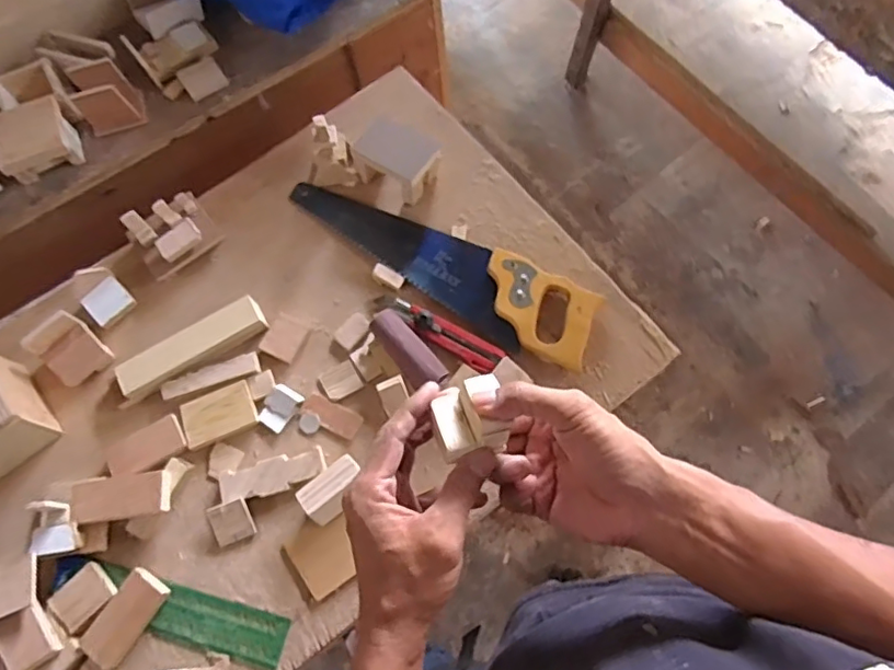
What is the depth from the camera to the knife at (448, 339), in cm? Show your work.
Opposite edges: (383, 297), (497, 365)
True size across the line of sight ≈ 15.0 cm
Size in the image = √((497 - 383)² + (365 - 297)²) = 133 px
Focal length ≈ 620 px
Depth = focal length · true size / size in the image = 620 · 15.0 / 133 = 69.9 cm
